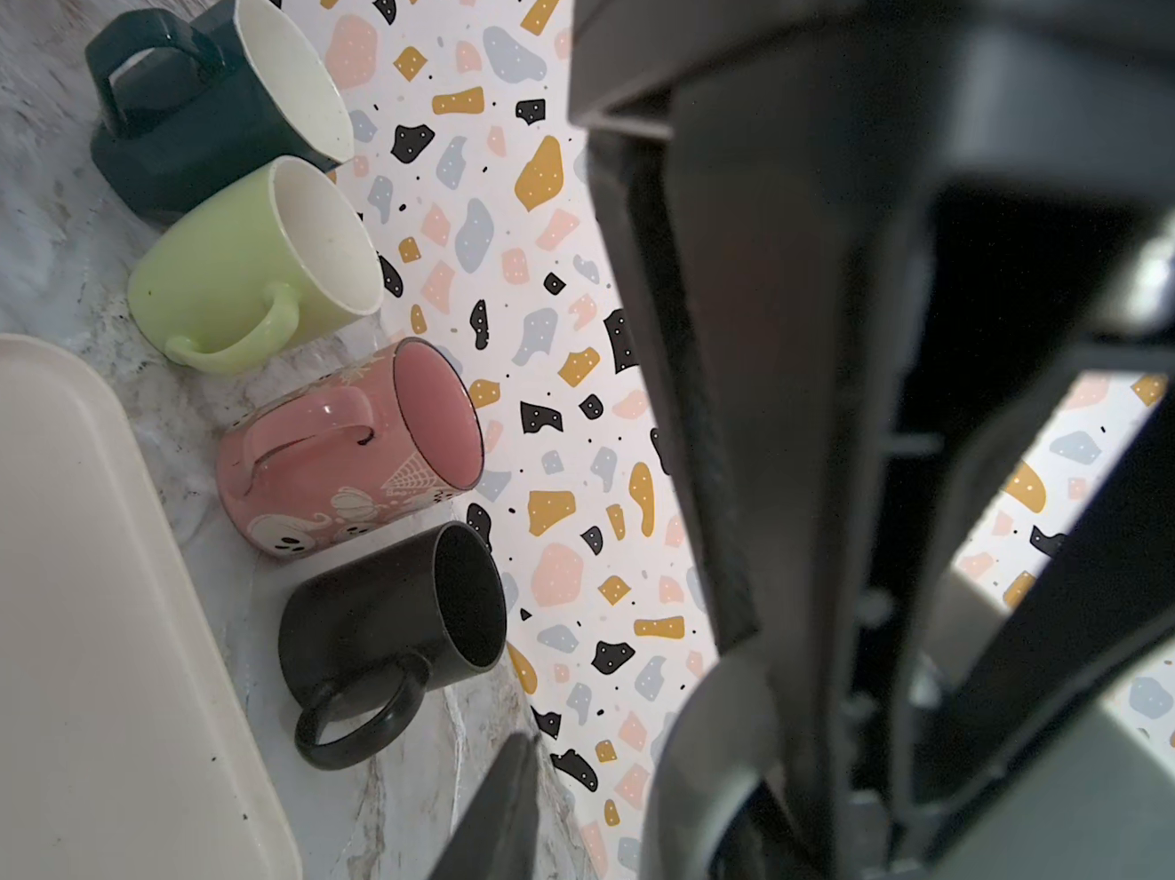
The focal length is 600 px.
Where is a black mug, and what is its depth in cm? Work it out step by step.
Location: (397, 625)
Opposite edges: (357, 561), (417, 708)
Span in the image = √((417 − 357)² + (708 − 561)²) = 159 px
True span ≈ 8.5 cm
Depth = focal length × true span ÷ span in the image = 600 × 8.5 ÷ 159 = 32.1 cm
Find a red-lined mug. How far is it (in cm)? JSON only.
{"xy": [367, 443], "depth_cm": 29.7}
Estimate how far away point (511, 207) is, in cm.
55.9
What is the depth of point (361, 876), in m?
0.32
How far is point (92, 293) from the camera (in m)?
0.29
